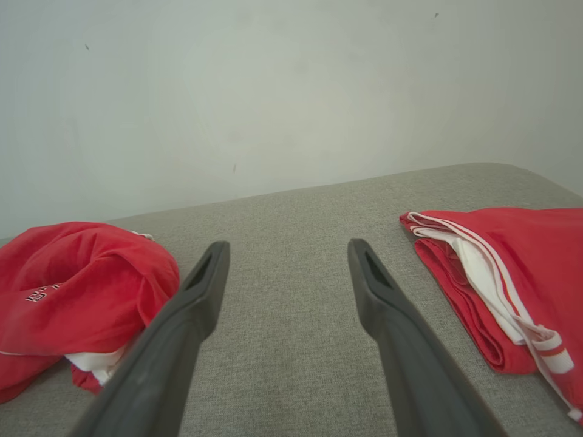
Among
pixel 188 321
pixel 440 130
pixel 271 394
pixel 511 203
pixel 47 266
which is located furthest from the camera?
pixel 440 130

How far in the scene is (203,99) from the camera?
0.52m

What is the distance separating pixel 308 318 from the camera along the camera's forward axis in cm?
21.5

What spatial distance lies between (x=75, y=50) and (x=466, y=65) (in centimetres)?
64.9

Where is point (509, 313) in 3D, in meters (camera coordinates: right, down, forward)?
(0.131, 0.057, 0.174)

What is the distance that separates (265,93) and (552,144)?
0.55m

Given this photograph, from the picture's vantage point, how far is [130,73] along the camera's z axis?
19.58 inches

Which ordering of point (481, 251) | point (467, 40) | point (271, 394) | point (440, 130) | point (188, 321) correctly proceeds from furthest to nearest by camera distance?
point (440, 130) → point (467, 40) → point (481, 251) → point (271, 394) → point (188, 321)

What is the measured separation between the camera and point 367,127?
0.54 m

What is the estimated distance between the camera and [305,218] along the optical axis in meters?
0.34

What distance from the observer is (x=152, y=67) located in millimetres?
494

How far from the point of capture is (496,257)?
0.20 metres

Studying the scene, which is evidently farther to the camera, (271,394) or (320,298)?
(320,298)

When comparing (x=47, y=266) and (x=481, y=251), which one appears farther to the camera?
(x=47, y=266)

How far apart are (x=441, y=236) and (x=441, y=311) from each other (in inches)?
2.36

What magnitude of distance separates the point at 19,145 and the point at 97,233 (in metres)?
0.50

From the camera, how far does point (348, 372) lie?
17.9 cm

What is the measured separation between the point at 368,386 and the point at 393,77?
0.49 m

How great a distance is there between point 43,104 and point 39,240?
37.5 cm

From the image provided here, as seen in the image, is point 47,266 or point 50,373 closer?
point 50,373

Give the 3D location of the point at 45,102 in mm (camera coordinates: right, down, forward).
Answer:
(-431, -204, 515)

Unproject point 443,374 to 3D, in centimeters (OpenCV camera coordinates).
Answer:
(3.1, 3.2, 6.0)

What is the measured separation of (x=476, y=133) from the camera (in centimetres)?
54.4
